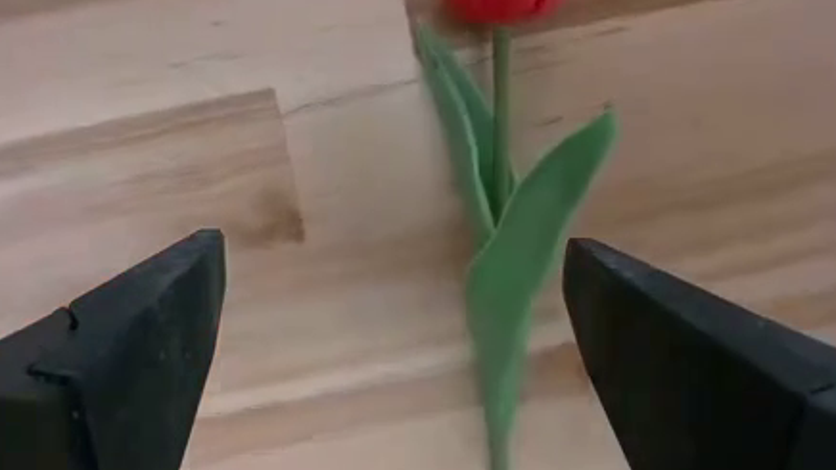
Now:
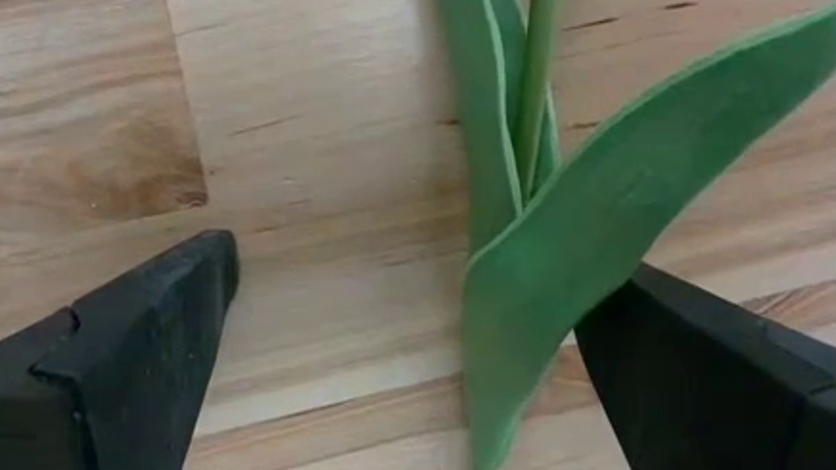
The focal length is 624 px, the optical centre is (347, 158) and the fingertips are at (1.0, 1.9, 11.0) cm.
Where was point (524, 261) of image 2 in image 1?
[497, 269]
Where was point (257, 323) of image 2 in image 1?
[334, 320]
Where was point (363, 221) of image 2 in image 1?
[405, 250]
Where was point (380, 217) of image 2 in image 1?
[417, 248]
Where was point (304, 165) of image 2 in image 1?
[365, 214]
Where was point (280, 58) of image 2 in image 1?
[348, 149]
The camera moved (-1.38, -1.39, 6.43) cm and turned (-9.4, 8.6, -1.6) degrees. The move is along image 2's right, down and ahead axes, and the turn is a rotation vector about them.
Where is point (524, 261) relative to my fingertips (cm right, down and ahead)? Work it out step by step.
In image 1: (497, 269)
Lens distortion: small
With the camera's turn undone = (497, 269) rotated by (9.4, -8.6, 1.6) degrees = (397, 167)
Shift in x = 397 - 524 = -127 px
Pixels from centre = 397 - 347 = 50 px
Depth = (focal length * move right - pixels from centre * move ahead) / shift = (624 * (-1.38) - 50 * 6.43) / (-127) = (-861.12 - 321.5) / (-127) = -1182.62 / (-127) = 9.3 cm
Right of the camera = (x - centre x) * depth / focal length = (524 - 347) * 9.3 / 624 = 2.6 cm
Down from the camera = (y - centre y) * depth / focal length = (261 - 158) * 9.3 / 624 = 1.5 cm
Offset = (right, down, depth) - fingertips = (2.6, 1.5, 9.3) - (1.0, 1.9, 11.0) = (1.6, -0.4, -1.7) cm
Between the fingers? yes
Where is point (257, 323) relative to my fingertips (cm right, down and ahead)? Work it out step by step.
In image 1: (334, 320)
Lens distortion: small
With the camera's turn undone = (334, 320) rotated by (9.4, -8.6, 1.6) degrees = (238, 214)
Shift in y = 214 - 323 = -109 px
Pixels from centre = 214 - 158 = 56 px
Depth = (focal length * move down - pixels from centre * move ahead) / shift = (624 * (-1.39) - 56 * 6.43) / (-109) = (-867.36 - 360.08) / (-109) = -1227.44 / (-109) = 11.3 cm
Right of the camera = (x - centre x) * depth / focal length = (257 - 347) * 11.3 / 624 = -1.6 cm
Down from the camera = (y - centre y) * depth / focal length = (323 - 158) * 11.3 / 624 = 3.0 cm
Offset = (right, down, depth) - fingertips = (-1.6, 3.0, 11.3) - (1.0, 1.9, 11.0) = (-2.6, 1.1, 0.3) cm
Between the fingers? maybe
